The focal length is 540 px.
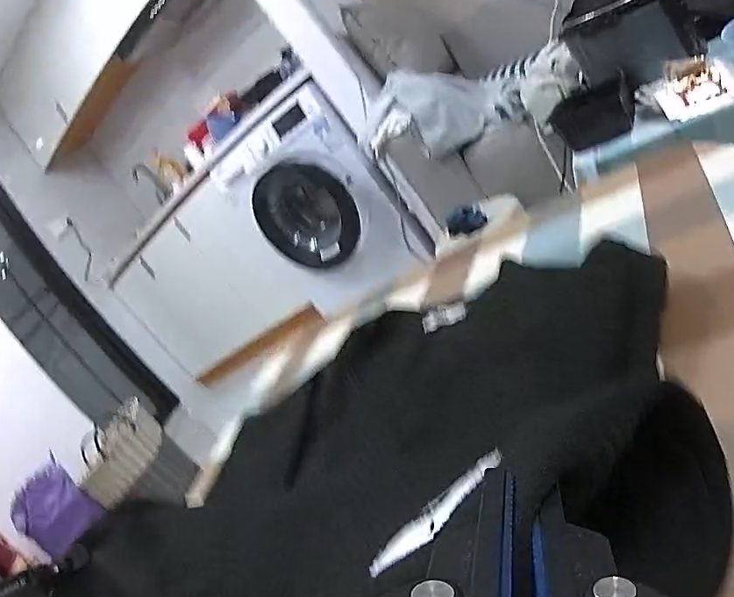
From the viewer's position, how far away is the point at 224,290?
312.5 cm

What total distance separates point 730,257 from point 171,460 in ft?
6.491

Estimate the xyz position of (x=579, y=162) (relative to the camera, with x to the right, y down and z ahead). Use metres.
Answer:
(0.399, -0.273, 0.969)

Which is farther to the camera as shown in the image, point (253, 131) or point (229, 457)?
point (253, 131)

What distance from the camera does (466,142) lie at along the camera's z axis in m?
1.785

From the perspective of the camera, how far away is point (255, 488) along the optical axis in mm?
497

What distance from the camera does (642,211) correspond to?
0.446 m

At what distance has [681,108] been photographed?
825mm

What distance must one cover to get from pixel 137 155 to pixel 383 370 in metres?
3.657

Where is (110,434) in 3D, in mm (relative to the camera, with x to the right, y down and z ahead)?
(-1030, 477, 1887)

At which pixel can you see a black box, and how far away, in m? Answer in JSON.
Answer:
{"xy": [623, 30], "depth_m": 0.983}

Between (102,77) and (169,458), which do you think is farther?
(102,77)

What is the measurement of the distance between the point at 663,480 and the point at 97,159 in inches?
168.25

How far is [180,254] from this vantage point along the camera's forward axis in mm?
3115

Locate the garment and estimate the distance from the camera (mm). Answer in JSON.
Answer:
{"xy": [456, 389], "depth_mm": 389}

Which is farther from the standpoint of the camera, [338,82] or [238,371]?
[238,371]

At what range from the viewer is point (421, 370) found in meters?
0.446

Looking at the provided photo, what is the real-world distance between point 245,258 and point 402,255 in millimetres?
988

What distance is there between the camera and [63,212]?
3357 mm

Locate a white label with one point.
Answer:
(438, 513)
